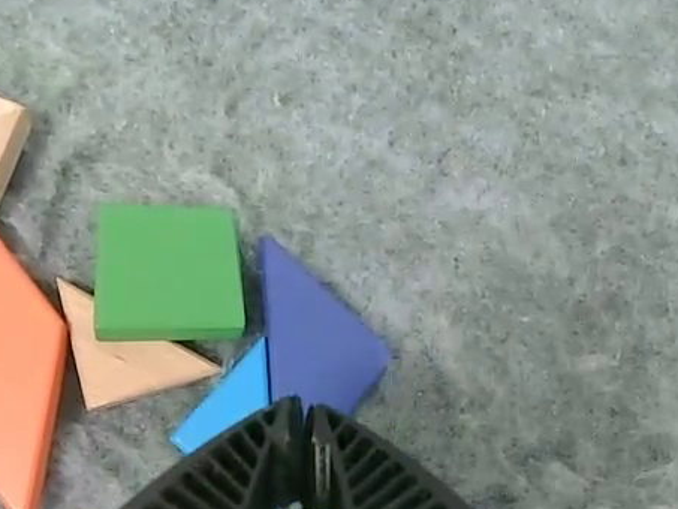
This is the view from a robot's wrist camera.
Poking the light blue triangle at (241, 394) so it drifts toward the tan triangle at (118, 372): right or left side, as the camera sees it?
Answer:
right
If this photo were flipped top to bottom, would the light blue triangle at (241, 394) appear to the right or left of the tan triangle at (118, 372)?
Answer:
right
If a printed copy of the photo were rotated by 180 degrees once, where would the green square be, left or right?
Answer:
right
